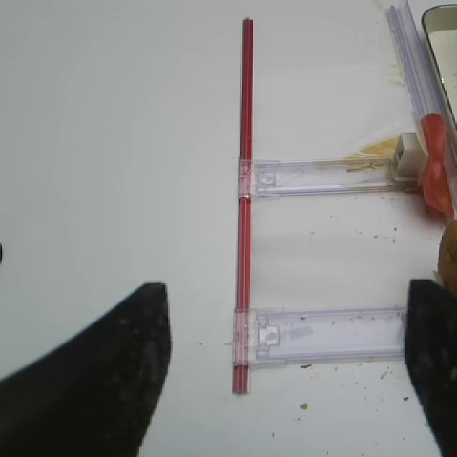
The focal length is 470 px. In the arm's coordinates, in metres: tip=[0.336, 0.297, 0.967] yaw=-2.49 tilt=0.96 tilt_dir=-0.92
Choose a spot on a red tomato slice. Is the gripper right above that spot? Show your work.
Red tomato slice: at (435, 189)
Where the gripper would land: (282, 436)
Error right in the picture ≈ 0.117 m
Error up in the picture ≈ 0.165 m
Picture right, in the arm's axes = (cos(yaw), sin(yaw)) = (cos(-2.49), sin(-2.49)) = (-0.795, -0.606)
Picture up, in the arm's axes = (-sin(yaw), cos(yaw)) = (0.606, -0.795)
Move = error right · picture right + error up · picture up = 0.117 · (-0.795, -0.606) + 0.165 · (0.606, -0.795) = (0.007, -0.202) m
New position = tip + move = (0.336, 0.297) + (0.007, -0.202) = (0.343, 0.095) m
Distance to move = √(0.007² + (-0.202)²) = 0.202 m
Lined up (within 0.02 m)? 0.202 ≥ 0.02, so no
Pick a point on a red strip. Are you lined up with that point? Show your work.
Red strip: at (242, 294)
Where the gripper would land: (282, 436)
Error right in the picture ≈ -0.030 m
Error up in the picture ≈ 0.096 m
Picture right, in the arm's axes = (cos(yaw), sin(yaw)) = (cos(-2.49), sin(-2.49)) = (-0.795, -0.606)
Picture up, in the arm's axes = (-sin(yaw), cos(yaw)) = (0.606, -0.795)
Move = error right · picture right + error up · picture up = -0.030 · (-0.795, -0.606) + 0.096 · (0.606, -0.795) = (0.082, -0.058) m
New position = tip + move = (0.336, 0.297) + (0.082, -0.058) = (0.418, 0.239) m
Distance to move = √(0.082² + (-0.058)²) = 0.100 m
Lined up (within 0.02 m)? 0.100 ≥ 0.02, so no
